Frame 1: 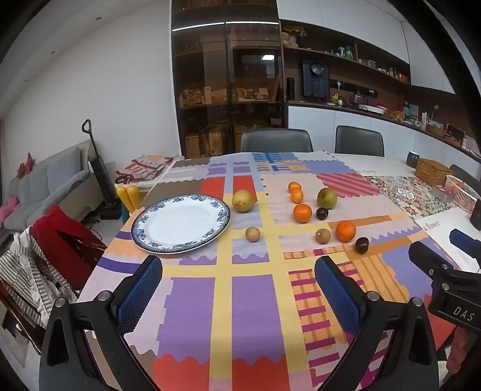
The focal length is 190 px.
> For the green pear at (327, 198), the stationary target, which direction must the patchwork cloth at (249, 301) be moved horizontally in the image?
Right.
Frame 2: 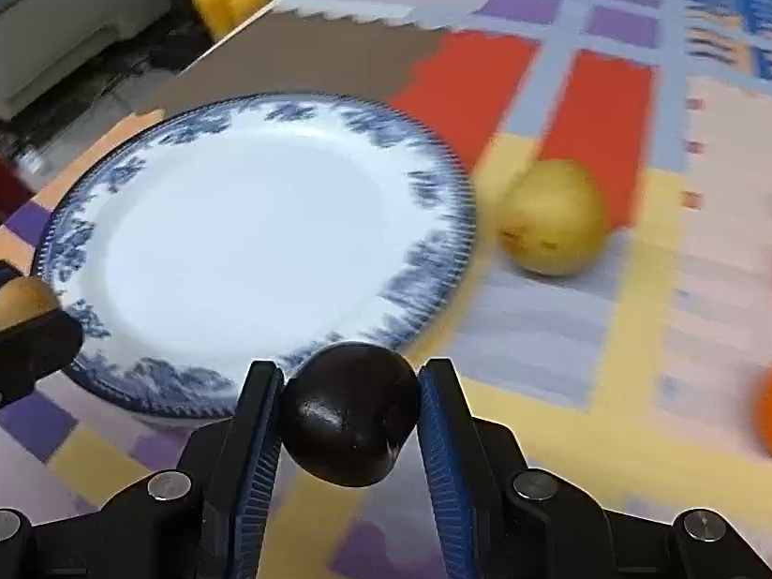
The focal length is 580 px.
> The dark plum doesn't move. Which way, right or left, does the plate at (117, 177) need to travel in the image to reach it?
Right.
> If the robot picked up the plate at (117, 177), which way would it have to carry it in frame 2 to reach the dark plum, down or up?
Down.
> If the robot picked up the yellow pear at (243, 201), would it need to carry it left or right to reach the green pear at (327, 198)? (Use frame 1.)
Right.
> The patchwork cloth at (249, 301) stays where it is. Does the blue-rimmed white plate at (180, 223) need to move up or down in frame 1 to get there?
Down.
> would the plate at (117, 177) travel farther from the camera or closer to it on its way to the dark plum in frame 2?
Closer.
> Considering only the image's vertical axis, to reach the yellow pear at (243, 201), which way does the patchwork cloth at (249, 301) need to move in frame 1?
Up.
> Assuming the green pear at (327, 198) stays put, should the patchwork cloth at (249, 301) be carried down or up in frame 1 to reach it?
Up.
